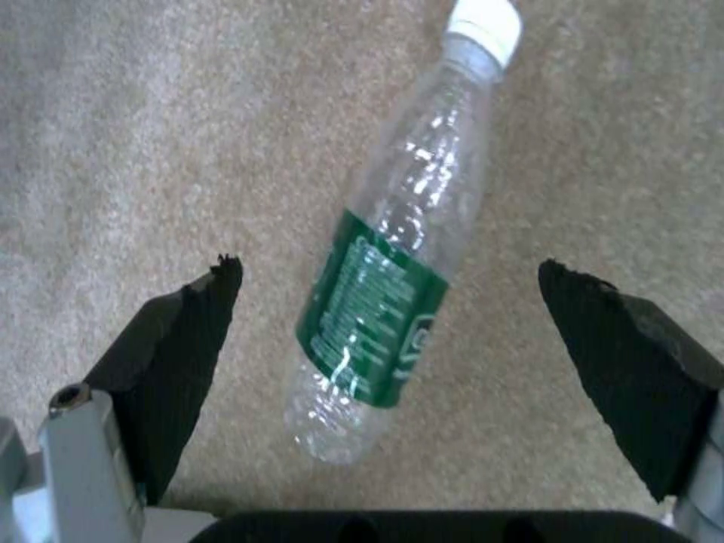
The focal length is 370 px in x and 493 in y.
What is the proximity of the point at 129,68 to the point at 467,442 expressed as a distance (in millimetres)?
269

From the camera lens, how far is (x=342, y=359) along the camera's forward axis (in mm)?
162

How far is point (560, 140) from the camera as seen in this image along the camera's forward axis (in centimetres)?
19.2

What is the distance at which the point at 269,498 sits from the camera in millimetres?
247

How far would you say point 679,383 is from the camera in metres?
0.073

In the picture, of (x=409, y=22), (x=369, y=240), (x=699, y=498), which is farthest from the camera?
(x=409, y=22)

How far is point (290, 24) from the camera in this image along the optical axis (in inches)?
8.12

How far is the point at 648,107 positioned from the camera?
0.184 meters

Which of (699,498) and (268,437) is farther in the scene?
(268,437)

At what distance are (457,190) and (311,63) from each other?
104 mm

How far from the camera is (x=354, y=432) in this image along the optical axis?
0.171 meters

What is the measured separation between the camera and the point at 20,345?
0.263m

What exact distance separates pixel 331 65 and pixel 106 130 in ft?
0.490

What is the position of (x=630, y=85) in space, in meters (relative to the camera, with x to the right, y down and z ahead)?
(0.136, -0.071, 0.184)

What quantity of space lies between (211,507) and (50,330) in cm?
14.8

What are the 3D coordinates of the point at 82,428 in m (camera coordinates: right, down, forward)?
(-0.048, 0.020, 0.062)

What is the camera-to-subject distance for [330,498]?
0.240m

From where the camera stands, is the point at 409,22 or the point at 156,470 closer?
the point at 156,470

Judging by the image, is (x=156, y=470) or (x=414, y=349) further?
(x=414, y=349)

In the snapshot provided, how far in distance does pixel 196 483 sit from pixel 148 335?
0.698ft

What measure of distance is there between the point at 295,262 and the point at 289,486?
4.47 inches

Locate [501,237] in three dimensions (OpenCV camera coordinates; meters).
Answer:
(0.077, -0.015, 0.203)

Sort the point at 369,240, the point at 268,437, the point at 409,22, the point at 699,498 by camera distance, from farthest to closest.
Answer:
1. the point at 268,437
2. the point at 409,22
3. the point at 369,240
4. the point at 699,498
